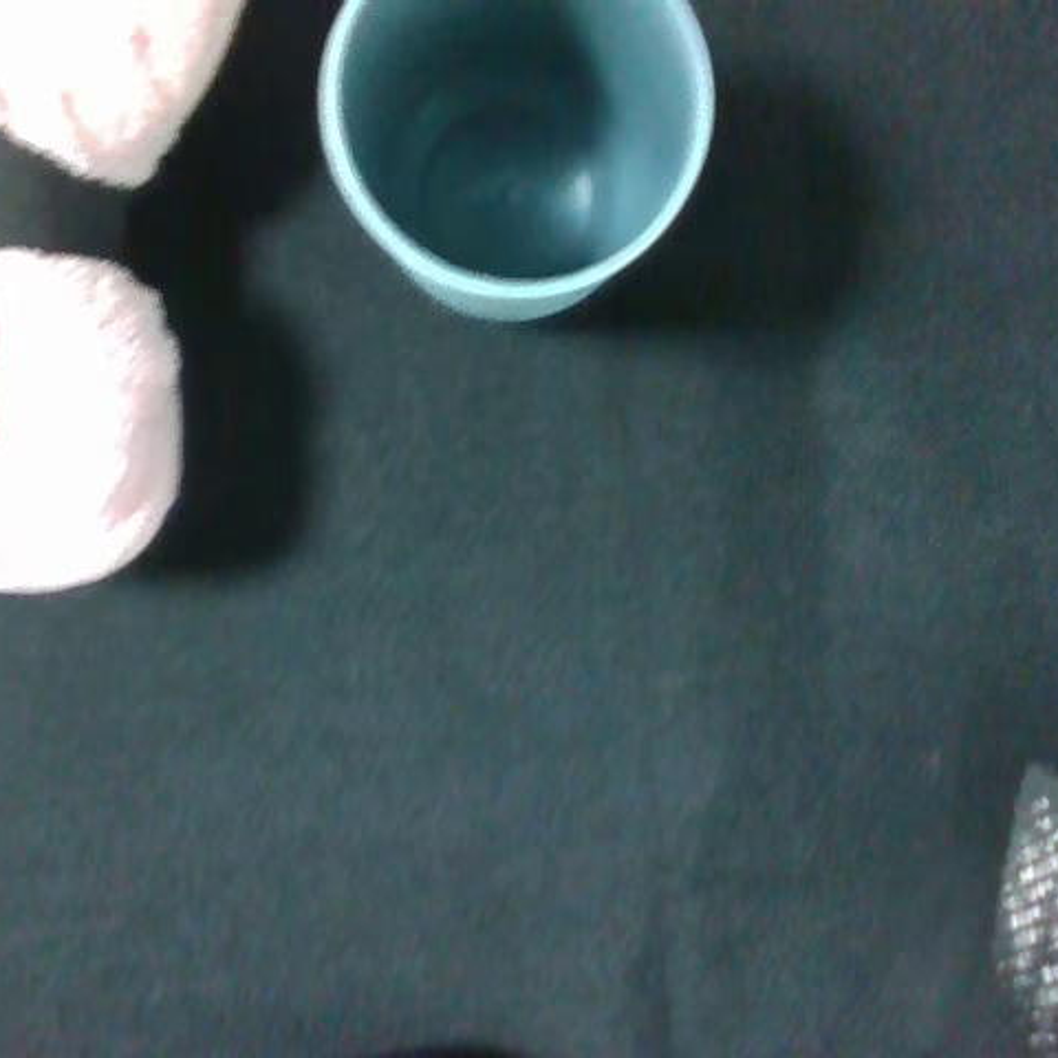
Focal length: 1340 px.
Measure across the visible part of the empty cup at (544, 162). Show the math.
Actual size ≈ 7.1 cm
Endpoints: (327, 162), (704, 162)
Apparent size = 704 - 327 = 377 px
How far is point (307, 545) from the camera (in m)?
0.368
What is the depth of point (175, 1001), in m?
0.378
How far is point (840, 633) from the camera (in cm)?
36.8
